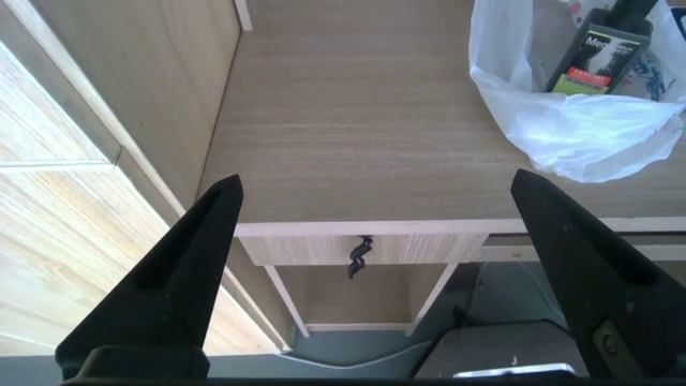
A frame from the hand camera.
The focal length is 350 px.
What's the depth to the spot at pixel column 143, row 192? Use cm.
27.5 cm, roughly.
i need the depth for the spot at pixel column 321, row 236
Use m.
It's roughly 0.385 m from the lens.
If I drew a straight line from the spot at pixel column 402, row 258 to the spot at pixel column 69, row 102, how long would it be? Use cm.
It's about 35.9 cm.
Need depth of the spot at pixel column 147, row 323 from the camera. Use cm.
7.5 cm or so.
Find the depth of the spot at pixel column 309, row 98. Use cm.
It's about 42.7 cm away.
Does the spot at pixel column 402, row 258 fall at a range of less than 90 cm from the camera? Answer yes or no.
yes
